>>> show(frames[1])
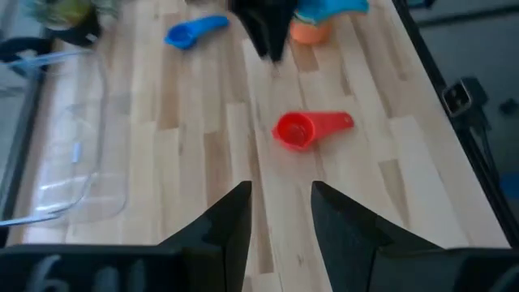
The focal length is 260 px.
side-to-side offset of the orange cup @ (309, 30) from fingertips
Right by 7.4 cm.

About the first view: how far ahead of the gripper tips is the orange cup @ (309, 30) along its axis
About 41.8 cm.

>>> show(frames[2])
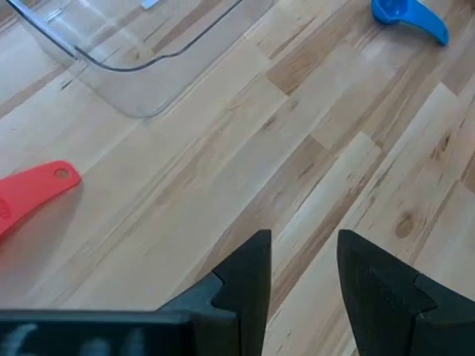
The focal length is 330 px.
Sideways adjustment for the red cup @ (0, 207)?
Left by 23.5 cm.

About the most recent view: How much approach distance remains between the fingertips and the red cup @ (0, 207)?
About 14.6 cm.

